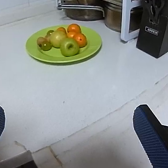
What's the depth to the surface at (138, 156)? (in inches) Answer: 11.4
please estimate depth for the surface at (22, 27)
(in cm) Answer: 66.8
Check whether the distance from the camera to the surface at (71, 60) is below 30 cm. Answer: No
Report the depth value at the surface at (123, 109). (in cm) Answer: 37.1
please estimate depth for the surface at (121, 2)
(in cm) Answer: 49.0
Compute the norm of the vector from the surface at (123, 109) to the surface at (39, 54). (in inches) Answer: 10.7
